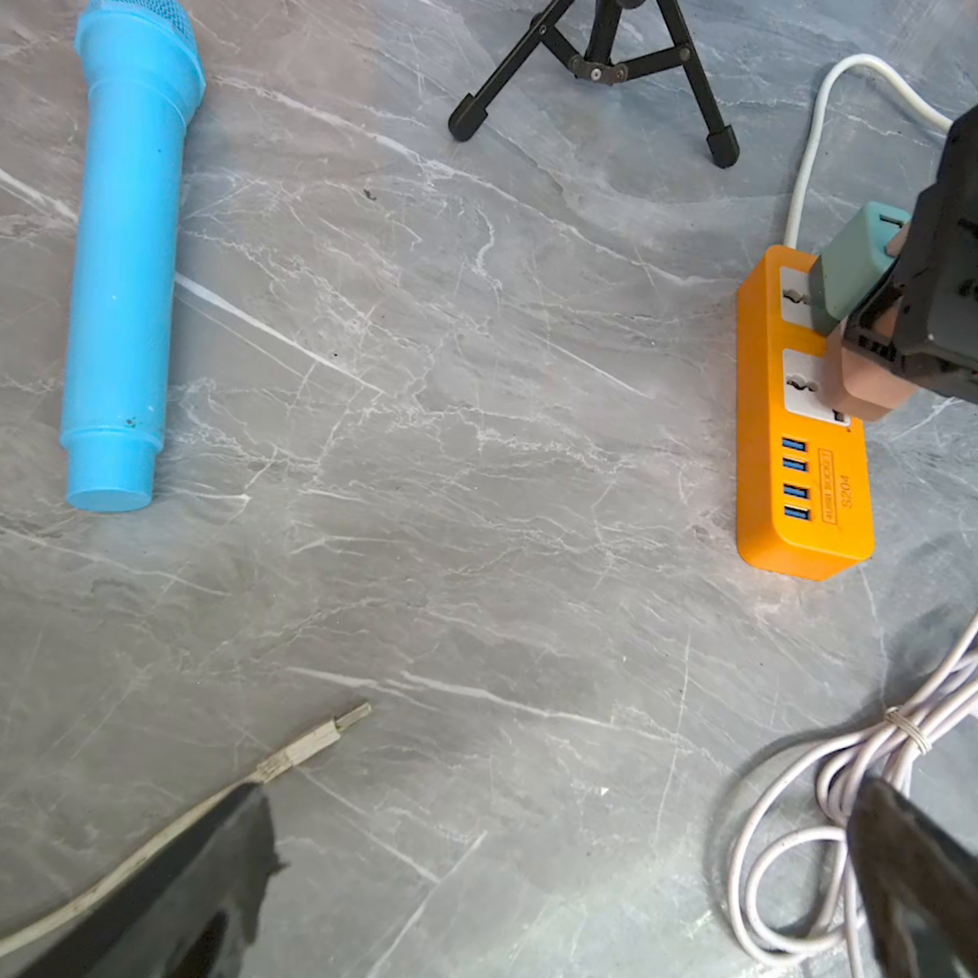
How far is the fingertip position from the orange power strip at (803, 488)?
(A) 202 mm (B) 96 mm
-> A
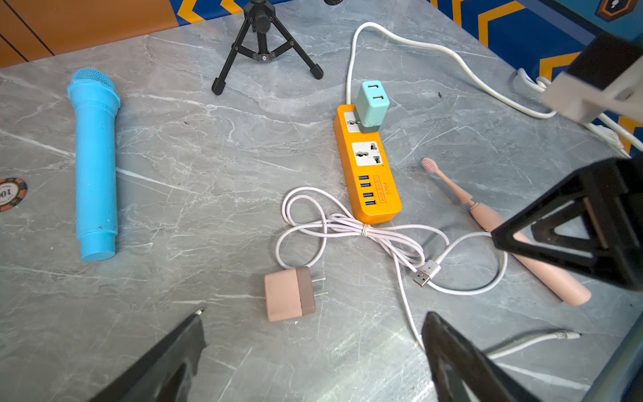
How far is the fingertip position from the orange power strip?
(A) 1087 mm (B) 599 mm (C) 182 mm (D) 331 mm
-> C
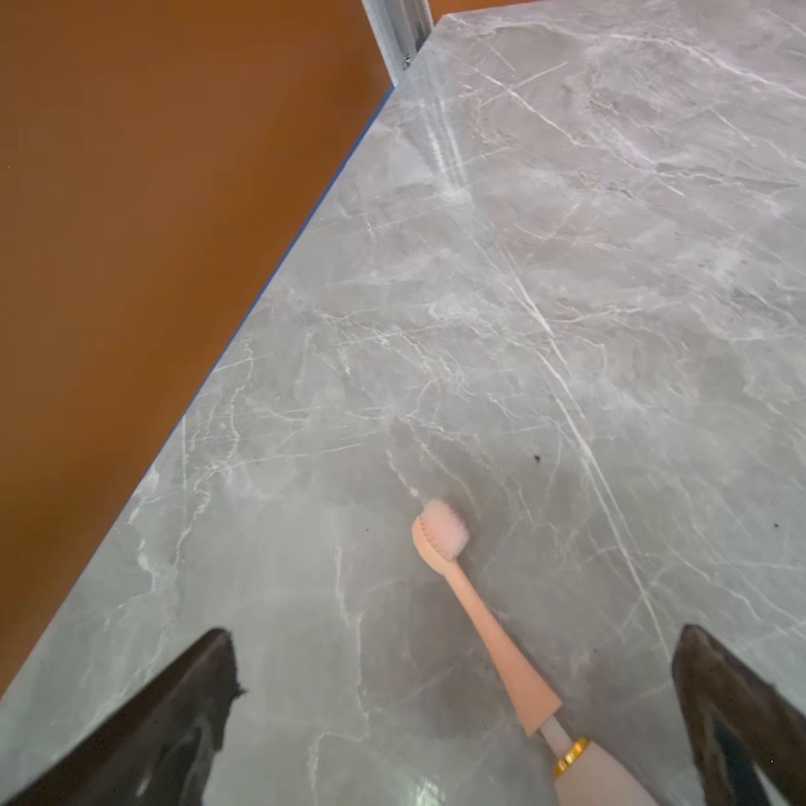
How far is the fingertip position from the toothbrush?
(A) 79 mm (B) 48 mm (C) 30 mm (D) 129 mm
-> A
